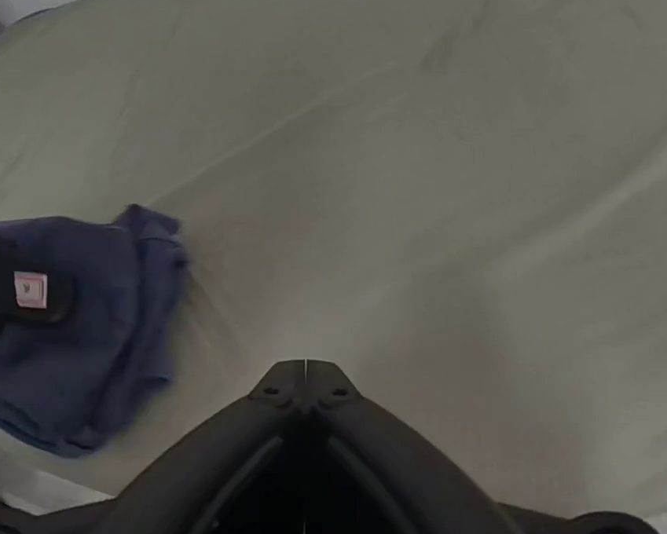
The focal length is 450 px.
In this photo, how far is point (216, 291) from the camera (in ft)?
0.911

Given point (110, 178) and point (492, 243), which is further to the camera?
point (110, 178)

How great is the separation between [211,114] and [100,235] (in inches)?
8.14

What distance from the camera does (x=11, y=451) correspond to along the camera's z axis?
0.235m

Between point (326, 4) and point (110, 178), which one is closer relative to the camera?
point (110, 178)

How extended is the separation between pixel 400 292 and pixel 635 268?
0.142m

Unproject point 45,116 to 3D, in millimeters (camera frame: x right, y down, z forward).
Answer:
(-379, -181, 479)

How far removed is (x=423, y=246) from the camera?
27.0cm

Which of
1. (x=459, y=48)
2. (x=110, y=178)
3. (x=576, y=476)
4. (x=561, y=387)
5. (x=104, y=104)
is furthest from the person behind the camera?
(x=104, y=104)

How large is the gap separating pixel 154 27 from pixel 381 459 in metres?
0.734

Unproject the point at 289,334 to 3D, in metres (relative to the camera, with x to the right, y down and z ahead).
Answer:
(-0.024, 0.039, 0.252)

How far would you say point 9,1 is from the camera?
106.3cm

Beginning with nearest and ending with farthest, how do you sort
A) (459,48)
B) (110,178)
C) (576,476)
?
1. (576,476)
2. (110,178)
3. (459,48)

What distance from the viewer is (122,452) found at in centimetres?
22.3

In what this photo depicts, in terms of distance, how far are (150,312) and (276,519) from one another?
0.619 ft

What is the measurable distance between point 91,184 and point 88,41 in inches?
18.56

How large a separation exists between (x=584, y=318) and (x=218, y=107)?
36.3cm

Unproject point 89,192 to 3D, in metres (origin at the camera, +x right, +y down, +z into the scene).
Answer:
(-0.220, -0.059, 0.360)

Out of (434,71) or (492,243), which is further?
(434,71)

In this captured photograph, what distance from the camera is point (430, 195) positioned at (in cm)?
29.4

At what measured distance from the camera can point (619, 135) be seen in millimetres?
292

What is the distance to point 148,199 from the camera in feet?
1.114

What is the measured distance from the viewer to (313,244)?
287mm
